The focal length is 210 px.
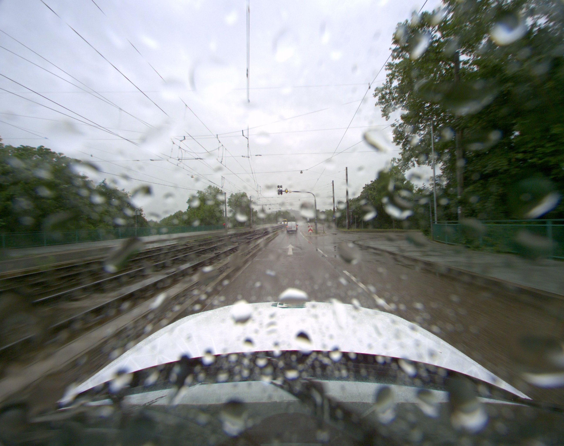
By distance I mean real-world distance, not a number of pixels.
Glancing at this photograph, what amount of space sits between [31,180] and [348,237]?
88.4 ft

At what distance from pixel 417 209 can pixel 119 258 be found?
2061 cm

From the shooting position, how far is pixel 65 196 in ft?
63.6

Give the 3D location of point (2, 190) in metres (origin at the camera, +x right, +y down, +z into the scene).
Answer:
(-21.76, -2.40, 16.18)

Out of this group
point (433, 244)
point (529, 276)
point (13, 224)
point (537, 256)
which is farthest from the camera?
point (13, 224)

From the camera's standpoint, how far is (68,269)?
24.6 feet

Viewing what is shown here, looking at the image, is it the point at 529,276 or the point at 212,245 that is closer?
the point at 529,276

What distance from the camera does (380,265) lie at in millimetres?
7406

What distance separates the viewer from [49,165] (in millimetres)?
20371

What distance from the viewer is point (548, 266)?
592 centimetres

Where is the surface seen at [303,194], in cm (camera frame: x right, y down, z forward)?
(217, -341, 2647)

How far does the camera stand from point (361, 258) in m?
8.96

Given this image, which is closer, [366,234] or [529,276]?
[529,276]

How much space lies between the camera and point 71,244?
69.7ft

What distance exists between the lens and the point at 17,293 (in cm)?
494

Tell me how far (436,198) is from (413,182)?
2340 centimetres

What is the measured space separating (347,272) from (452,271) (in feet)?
9.99

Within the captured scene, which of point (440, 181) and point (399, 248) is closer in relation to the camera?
point (399, 248)

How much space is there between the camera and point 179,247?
48.4 ft

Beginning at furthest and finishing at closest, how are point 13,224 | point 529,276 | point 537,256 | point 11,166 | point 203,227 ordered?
point 203,227, point 13,224, point 11,166, point 537,256, point 529,276

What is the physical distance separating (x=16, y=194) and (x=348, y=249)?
2361cm

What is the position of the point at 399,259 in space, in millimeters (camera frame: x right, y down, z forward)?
(4560, 1485, 8462)

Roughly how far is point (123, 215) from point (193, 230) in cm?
1952
